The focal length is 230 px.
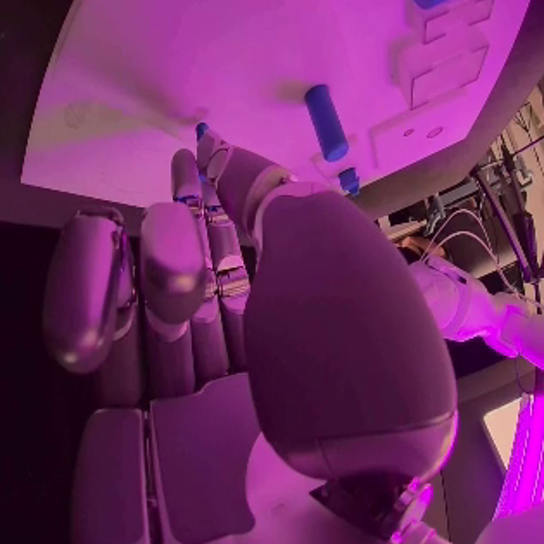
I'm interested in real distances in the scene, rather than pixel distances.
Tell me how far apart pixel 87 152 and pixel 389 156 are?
0.318 metres

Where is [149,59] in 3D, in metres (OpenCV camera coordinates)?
(-0.061, -0.081, 0.083)

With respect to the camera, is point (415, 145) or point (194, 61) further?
point (415, 145)

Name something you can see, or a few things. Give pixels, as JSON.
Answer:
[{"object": "small blue pin", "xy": [202, 128]}]

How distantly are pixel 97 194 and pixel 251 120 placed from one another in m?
0.142

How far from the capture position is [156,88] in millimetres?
100

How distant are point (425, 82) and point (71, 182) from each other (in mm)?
274

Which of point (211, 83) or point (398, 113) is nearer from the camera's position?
point (211, 83)

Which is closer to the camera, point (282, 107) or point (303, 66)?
point (303, 66)

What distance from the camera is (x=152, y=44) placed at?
0.252 feet

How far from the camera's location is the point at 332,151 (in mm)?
122

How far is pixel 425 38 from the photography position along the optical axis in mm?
93

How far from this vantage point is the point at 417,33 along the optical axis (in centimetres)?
9.6

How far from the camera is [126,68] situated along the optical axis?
8.2cm

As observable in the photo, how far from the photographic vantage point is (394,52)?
0.378 ft

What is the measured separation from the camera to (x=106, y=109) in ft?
0.319

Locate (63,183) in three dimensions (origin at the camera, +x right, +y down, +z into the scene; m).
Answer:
(-0.164, -0.049, 0.130)
